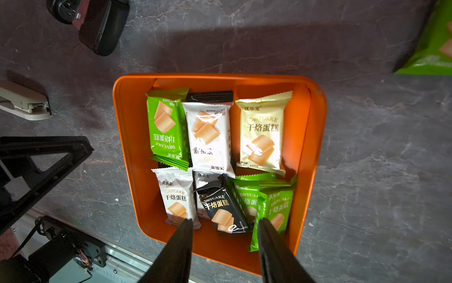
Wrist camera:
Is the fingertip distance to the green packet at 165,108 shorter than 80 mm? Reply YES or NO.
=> NO
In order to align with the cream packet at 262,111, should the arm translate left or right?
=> My answer: right.
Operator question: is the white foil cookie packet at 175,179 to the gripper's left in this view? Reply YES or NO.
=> YES
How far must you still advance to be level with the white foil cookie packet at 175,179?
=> 9.6 cm in the pointing direction.
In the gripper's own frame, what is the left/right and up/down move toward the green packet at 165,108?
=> To center the green packet at 165,108 on the tool axis, the gripper moves 6.3 cm to the left and 3.9 cm up.
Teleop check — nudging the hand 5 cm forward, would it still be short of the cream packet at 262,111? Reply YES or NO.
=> YES
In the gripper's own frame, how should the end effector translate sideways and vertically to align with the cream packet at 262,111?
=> To center the cream packet at 262,111 on the tool axis, the gripper moves 3.8 cm to the right and 4.0 cm up.
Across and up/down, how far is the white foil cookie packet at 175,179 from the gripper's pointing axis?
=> It's 6.3 cm to the left and 4.5 cm down in the gripper's frame.
